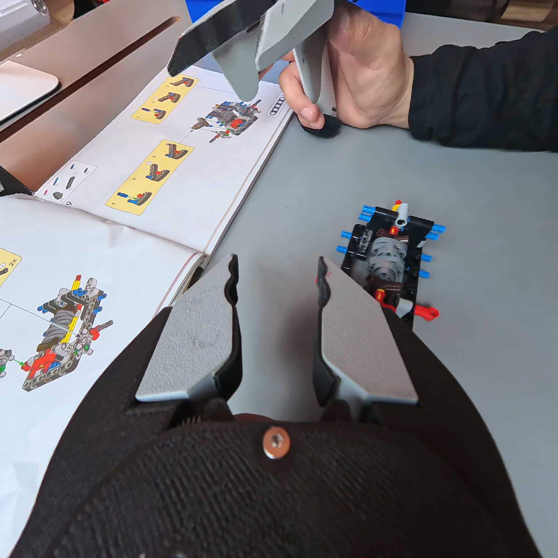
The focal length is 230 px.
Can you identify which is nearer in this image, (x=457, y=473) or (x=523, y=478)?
(x=457, y=473)

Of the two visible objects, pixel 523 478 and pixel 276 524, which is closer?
pixel 276 524

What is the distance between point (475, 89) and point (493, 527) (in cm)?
30.6

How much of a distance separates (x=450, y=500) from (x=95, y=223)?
0.841ft

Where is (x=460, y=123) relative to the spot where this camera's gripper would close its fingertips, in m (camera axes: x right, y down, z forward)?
(0.175, -0.135, 0.073)

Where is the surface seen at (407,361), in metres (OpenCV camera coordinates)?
(0.039, 0.025, 0.071)

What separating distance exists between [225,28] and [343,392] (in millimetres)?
246

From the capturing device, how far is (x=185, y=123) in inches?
10.70

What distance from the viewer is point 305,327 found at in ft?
0.555

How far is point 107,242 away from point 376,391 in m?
0.218

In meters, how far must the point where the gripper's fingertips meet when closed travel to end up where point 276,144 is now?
0.168

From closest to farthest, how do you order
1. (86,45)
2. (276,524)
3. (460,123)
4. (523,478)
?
(276,524), (523,478), (460,123), (86,45)

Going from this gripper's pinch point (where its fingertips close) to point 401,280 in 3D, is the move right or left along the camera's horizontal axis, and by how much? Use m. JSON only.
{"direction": "right", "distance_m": 0.096}

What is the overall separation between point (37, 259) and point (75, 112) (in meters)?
0.223

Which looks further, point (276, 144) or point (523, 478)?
point (276, 144)

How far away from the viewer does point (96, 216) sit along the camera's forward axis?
0.204 metres

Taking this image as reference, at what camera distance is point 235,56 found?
0.189 m

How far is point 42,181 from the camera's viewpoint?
237 millimetres

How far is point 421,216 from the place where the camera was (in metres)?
0.211

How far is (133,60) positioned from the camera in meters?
0.344

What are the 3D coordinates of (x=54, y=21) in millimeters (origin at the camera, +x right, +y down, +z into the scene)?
(-258, -296, 269)

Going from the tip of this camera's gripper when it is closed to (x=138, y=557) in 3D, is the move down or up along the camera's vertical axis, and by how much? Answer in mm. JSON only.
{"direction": "down", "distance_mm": 59}

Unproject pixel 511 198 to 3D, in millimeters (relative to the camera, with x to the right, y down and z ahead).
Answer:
(216, -74, 218)

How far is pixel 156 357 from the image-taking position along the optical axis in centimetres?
7.2

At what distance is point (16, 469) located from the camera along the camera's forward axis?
0.133m

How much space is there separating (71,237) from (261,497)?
0.237m

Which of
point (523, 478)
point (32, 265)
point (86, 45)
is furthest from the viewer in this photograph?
point (86, 45)
